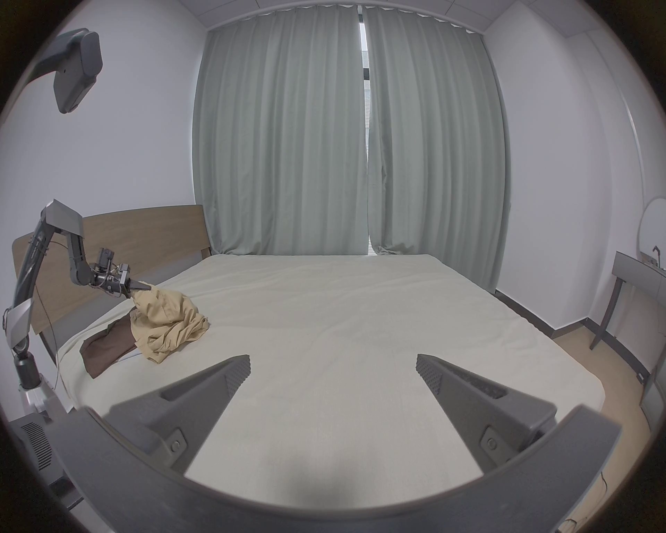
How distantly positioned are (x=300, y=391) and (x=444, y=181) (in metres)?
1.628

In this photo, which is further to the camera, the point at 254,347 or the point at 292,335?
the point at 292,335

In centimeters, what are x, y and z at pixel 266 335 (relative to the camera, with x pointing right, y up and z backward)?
(-20.9, -21.3, -52.5)

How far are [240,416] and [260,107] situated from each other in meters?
1.808

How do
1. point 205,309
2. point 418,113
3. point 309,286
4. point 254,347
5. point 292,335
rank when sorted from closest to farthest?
point 254,347 < point 292,335 < point 205,309 < point 309,286 < point 418,113

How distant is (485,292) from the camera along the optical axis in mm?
754

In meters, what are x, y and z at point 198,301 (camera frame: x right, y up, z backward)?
(-0.618, -0.157, -0.703)

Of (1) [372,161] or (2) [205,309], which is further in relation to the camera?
(1) [372,161]

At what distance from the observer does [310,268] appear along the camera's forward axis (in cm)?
112.7

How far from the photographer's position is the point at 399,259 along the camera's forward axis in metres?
1.318

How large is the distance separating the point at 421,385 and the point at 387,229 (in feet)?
4.060

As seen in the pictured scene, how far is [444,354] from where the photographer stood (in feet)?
1.356

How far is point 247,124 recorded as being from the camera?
114.6 centimetres

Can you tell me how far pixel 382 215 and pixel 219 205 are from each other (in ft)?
4.553

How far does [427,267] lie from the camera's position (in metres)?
1.148

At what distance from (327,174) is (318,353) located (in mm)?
1245

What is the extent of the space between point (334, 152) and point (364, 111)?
41.1 cm

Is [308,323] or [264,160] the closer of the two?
[308,323]

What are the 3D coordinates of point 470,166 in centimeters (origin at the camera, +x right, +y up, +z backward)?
(113.4, 82.7, -113.7)

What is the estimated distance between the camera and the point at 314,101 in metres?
1.077

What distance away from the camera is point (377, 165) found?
122.1cm

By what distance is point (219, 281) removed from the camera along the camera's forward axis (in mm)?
923

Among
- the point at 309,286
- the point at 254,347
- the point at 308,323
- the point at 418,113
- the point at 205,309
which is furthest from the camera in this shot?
the point at 418,113
